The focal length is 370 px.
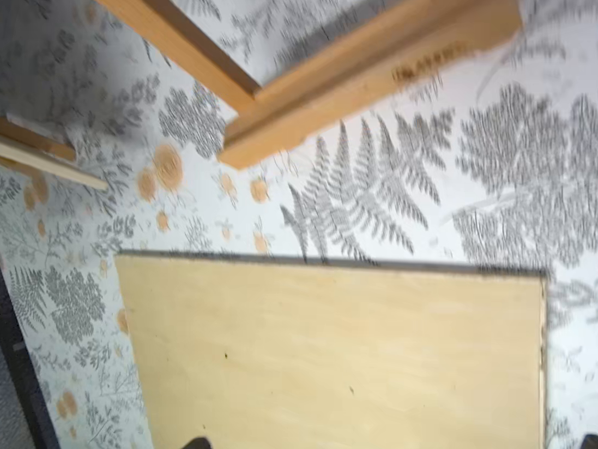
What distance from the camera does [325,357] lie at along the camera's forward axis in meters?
0.296

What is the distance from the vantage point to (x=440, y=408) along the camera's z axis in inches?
9.26

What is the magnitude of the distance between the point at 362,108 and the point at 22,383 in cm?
78.3

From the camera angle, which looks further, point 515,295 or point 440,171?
point 440,171

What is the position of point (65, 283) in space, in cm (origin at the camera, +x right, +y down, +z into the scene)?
(-29.5, 7.6, 57.5)

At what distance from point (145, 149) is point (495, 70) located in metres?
0.336

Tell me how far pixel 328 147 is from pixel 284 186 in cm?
5.2

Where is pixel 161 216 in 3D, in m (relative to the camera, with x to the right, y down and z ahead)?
(-0.131, -0.006, 0.417)

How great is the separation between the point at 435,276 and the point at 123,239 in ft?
1.206

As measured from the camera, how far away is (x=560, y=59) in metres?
0.172

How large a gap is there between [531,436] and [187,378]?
13.54 inches

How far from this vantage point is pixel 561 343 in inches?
7.28

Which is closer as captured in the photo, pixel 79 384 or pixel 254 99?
pixel 254 99

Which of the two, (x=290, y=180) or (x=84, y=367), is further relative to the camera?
(x=84, y=367)

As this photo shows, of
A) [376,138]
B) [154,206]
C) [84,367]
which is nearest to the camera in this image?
[376,138]

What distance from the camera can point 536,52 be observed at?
0.179 metres

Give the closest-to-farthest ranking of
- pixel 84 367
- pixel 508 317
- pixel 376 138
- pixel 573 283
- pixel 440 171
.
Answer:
pixel 573 283 < pixel 508 317 < pixel 440 171 < pixel 376 138 < pixel 84 367

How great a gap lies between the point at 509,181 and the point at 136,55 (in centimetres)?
35.7

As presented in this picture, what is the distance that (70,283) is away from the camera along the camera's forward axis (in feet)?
1.859

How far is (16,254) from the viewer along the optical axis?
0.655 metres

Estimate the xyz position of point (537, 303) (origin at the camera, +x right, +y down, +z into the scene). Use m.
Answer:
(0.139, 0.043, 0.185)

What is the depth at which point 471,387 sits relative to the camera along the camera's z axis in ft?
0.716

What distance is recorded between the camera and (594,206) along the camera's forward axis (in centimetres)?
16.7
